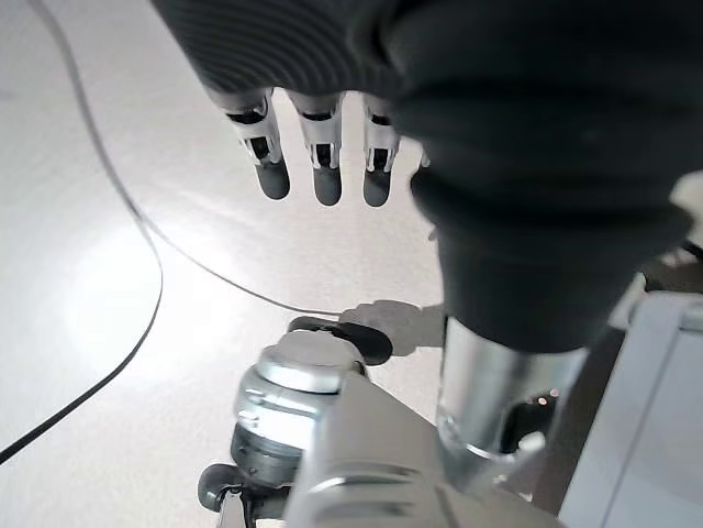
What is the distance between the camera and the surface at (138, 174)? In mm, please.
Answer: 614
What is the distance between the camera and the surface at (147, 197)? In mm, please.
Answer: 614
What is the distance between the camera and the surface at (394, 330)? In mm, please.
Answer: 661
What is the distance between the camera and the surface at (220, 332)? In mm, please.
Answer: 623
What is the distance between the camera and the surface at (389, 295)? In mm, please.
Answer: 663
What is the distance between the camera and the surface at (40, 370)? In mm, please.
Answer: 586
